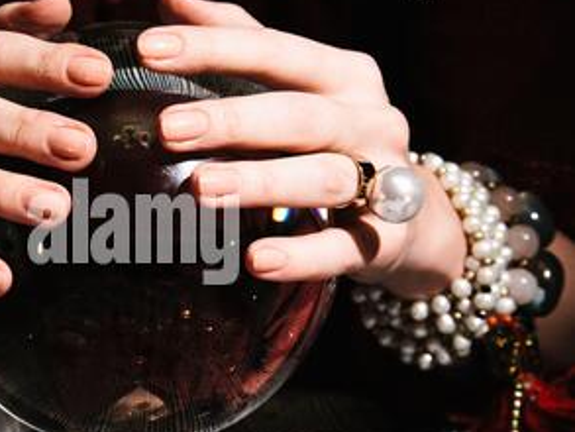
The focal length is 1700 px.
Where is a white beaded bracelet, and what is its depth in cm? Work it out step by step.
Location: (464, 297)
Endpoints: (415, 364), (489, 191)
Size in the image = √((489 − 415)² + (364 − 191)²) = 188 px
Physical size ≈ 6.5 cm
Distance = focal length × physical size / size in the image = 1700 × 6.5 / 188 = 58.8 cm
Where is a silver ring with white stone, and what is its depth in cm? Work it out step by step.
Location: (395, 195)
Endpoints: (367, 203), (422, 185)
Size in the image = √((422 − 367)² + (203 − 185)²) = 58 px
Physical size ≈ 1.7 cm
Distance = focal length × physical size / size in the image = 1700 × 1.7 / 58 = 49.8 cm
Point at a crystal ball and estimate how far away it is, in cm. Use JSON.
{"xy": [132, 299], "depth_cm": 46.2}
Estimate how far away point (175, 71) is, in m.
0.48
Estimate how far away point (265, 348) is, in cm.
48.7
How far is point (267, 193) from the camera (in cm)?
47.5
